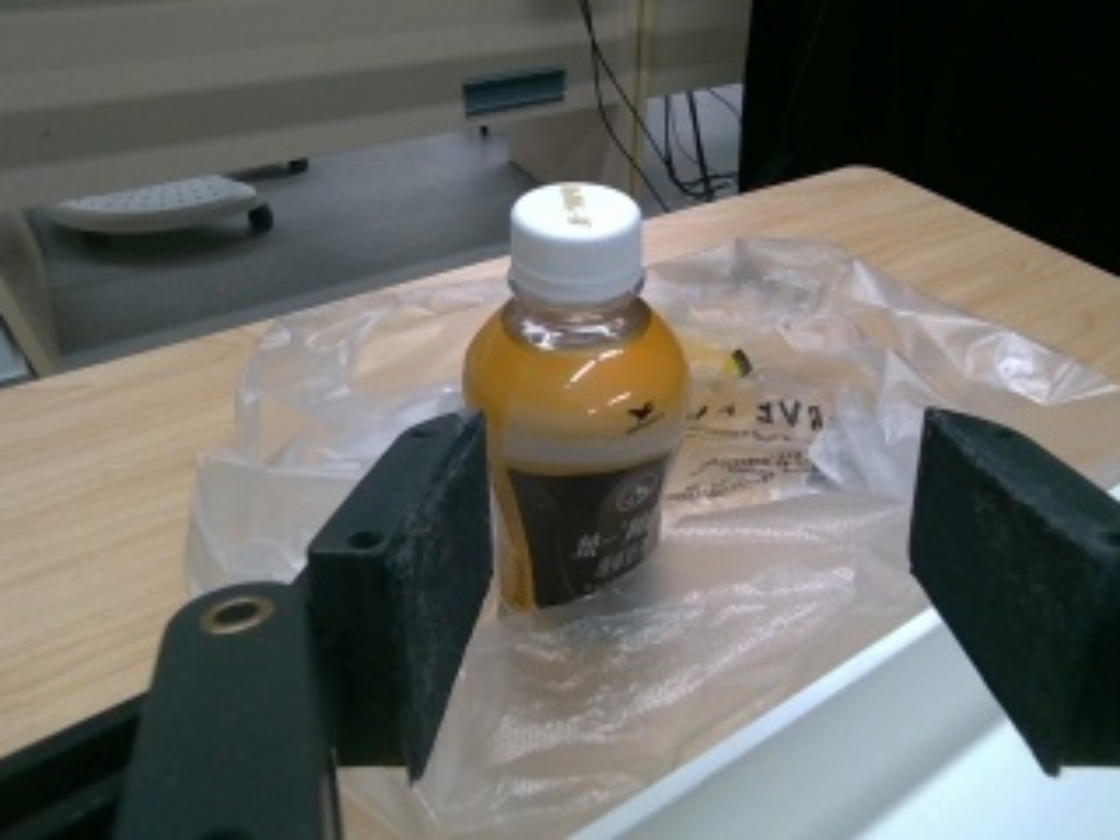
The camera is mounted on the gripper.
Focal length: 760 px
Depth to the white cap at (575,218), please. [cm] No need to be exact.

17 cm

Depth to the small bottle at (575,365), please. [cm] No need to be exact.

18 cm

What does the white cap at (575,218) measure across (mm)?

28 mm

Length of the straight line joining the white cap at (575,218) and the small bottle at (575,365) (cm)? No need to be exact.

3 cm

